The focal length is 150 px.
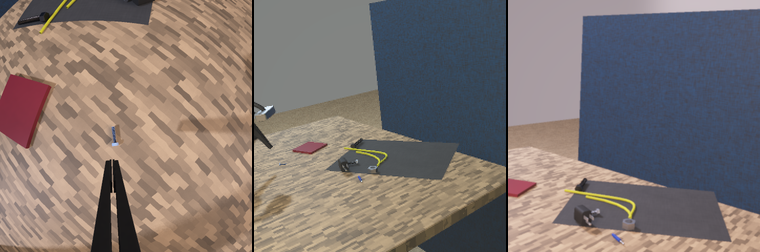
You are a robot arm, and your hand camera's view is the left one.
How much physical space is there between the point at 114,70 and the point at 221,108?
15.0cm

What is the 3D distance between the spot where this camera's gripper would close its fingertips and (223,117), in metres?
0.156

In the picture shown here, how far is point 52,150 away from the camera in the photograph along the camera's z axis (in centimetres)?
17.8

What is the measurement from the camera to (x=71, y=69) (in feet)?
0.622

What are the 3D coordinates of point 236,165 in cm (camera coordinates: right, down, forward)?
(14.9, 5.2, 16.1)

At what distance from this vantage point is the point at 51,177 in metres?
0.175

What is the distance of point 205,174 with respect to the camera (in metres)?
0.163

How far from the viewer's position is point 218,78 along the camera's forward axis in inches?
6.91

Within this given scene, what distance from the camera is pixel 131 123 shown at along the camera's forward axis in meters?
0.176

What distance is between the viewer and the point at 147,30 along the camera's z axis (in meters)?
0.190

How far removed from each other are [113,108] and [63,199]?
13.6 centimetres

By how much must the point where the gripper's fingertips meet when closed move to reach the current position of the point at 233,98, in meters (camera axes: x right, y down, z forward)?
(0.161, -0.067, 0.065)

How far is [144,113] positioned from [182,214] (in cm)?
13.7

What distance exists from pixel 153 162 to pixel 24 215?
216 mm

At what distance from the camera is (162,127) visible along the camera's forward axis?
0.568 ft

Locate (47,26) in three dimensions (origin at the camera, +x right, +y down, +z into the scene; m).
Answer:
(-0.139, -0.183, 0.205)

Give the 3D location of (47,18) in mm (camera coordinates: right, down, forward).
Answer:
(-140, -200, 202)

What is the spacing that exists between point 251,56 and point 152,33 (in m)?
0.176

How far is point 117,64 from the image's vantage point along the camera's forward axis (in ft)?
0.609

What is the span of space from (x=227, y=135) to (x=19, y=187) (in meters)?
0.305
